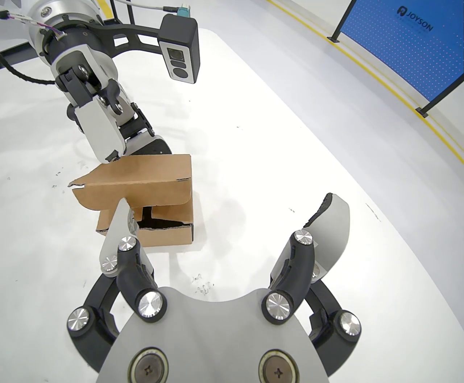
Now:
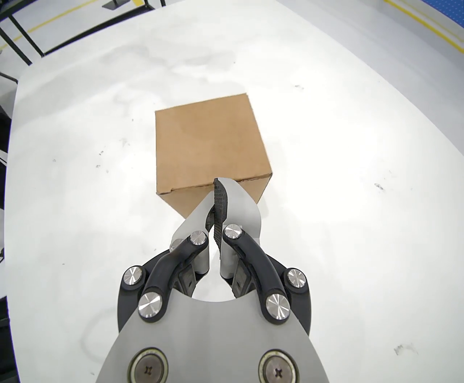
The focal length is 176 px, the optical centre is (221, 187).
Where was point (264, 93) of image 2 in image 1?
[214, 130]
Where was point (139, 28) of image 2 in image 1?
hidden
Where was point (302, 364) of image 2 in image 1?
on the gripper
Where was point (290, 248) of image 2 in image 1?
[224, 259]
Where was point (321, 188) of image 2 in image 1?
[252, 210]
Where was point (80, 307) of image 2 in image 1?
[33, 320]
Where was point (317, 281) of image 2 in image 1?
[244, 285]
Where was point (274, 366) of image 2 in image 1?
on the gripper
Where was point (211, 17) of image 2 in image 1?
hidden
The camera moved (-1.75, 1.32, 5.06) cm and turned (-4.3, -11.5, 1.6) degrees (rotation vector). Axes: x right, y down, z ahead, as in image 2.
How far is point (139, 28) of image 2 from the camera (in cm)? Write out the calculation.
In image 1: hidden, so can't triangulate
Depth by eye ≈ 36.6 cm
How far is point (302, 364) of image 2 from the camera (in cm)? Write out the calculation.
In image 1: it moves with the camera, so can't triangulate
Depth by eye ≈ 4.5 cm
